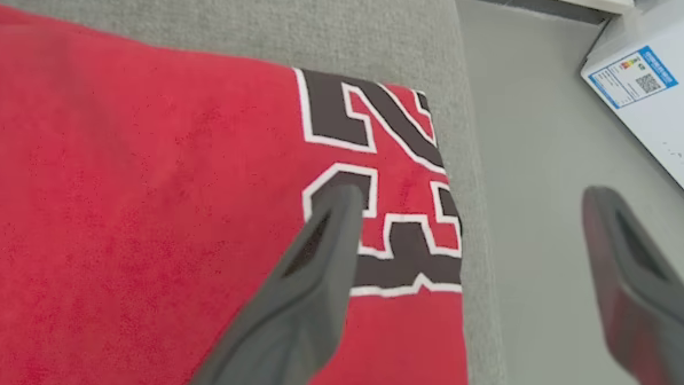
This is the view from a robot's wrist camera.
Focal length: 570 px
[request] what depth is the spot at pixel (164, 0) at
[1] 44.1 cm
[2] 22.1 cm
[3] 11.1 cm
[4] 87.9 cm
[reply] [2] 22.1 cm
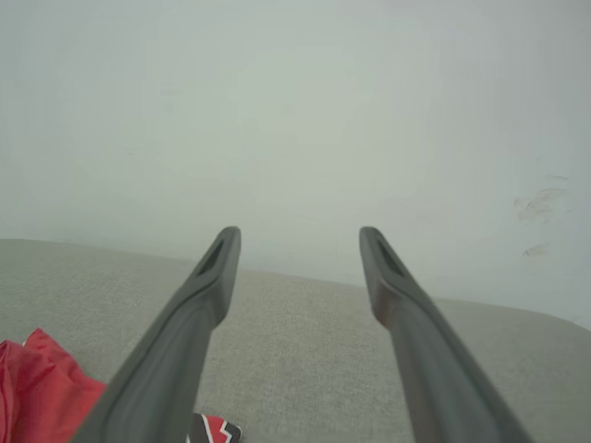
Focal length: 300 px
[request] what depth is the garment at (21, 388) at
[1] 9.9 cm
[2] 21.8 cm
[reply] [2] 21.8 cm
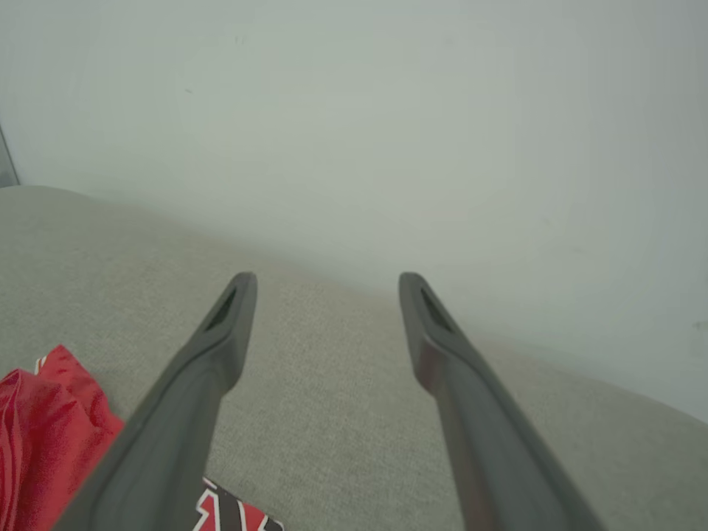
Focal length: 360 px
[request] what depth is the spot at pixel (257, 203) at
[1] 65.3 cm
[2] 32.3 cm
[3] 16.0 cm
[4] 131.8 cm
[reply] [1] 65.3 cm
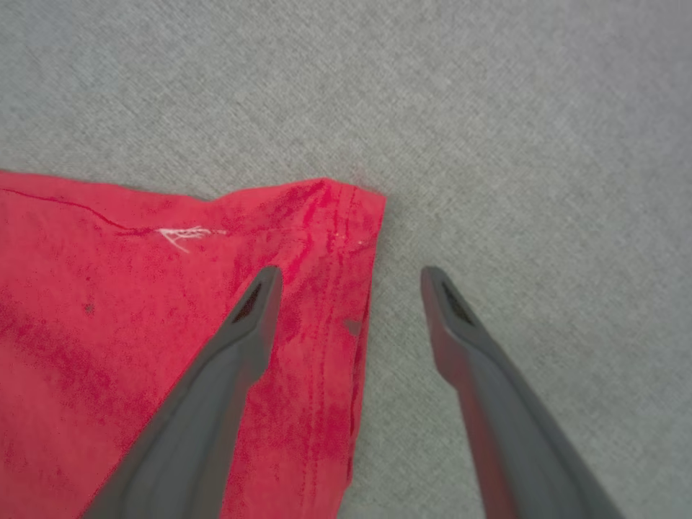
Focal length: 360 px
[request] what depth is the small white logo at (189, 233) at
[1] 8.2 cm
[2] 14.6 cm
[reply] [2] 14.6 cm
